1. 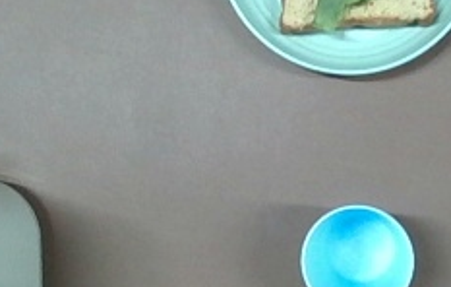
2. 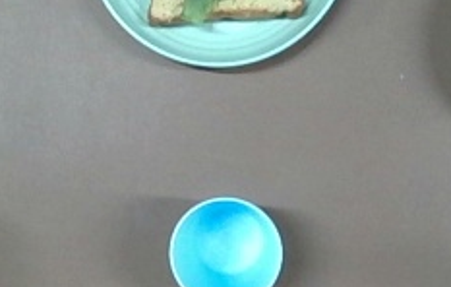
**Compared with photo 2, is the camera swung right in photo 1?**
No

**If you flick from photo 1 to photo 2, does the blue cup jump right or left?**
Left

